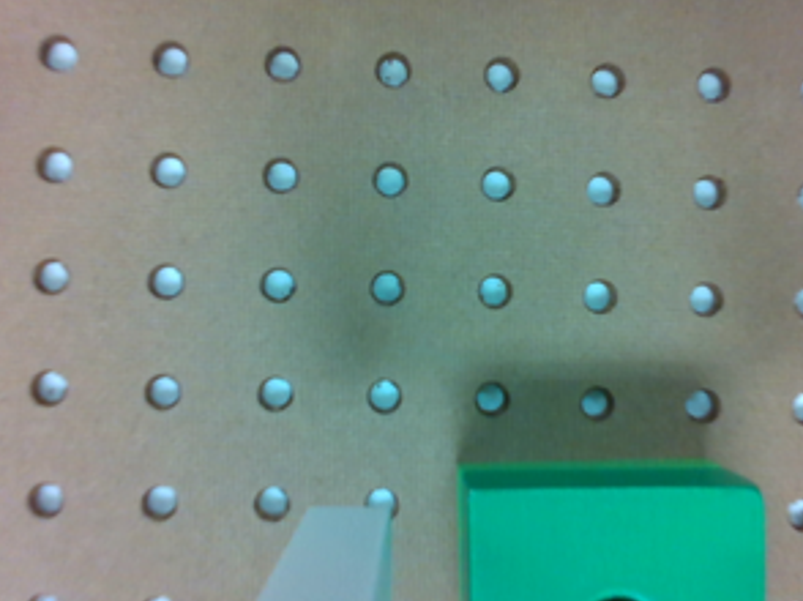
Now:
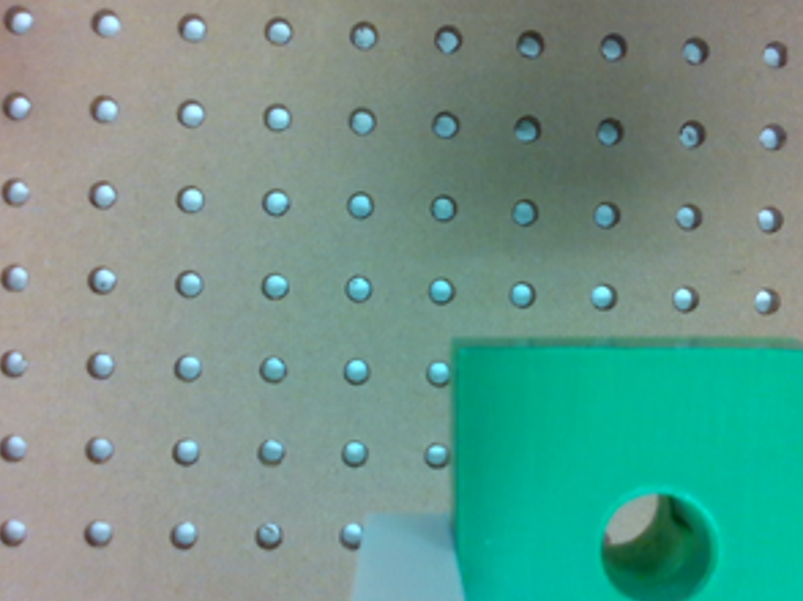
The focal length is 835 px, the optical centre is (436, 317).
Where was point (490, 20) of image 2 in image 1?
[555, 50]
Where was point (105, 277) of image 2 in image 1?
[53, 383]
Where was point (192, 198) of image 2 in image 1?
[169, 279]
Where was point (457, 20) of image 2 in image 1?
[513, 50]
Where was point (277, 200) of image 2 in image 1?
[279, 282]
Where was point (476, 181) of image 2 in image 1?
[537, 257]
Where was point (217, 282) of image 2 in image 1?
[199, 389]
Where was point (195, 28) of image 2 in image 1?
[174, 60]
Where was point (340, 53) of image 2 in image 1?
[362, 92]
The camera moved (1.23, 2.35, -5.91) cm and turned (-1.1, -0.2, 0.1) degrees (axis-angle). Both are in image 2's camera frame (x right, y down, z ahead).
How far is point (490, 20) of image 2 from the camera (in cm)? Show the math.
Match in image 1: (555, 50)
Lens distortion: small
Corrected for the turn = (555, 50) rotated by (1.1, 0.2, -0.1) degrees = (558, 32)
Disparity in x = 558 − 490 = 68 px
Pixels from centre = 558 − 436 = 122 px
Depth = (focal length × move right − pixels from centre × move ahead) / disparity = (835 × 1.23 − 122 × (-5.91)) / 68 = (1027.05 − (-721.02)) / 68 = 1748.07 / 68 = 25.7 cm
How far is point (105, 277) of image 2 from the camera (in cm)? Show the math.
Match in image 1: (53, 383)
Lens distortion: small
Corrected for the turn = (53, 383) rotated by (1.1, 0.2, -0.1) degrees = (57, 367)
Disparity in y = 367 − 277 = 90 px
Pixels from centre = 367 − 317 = 50 px
Depth = (focal length × move down − pixels from centre × move ahead) / disparity = (835 × 2.35 − 50 × (-5.91)) / 90 = (1962.25 − (-295.5)) / 90 = 2257.75 / 90 = 25.1 cm
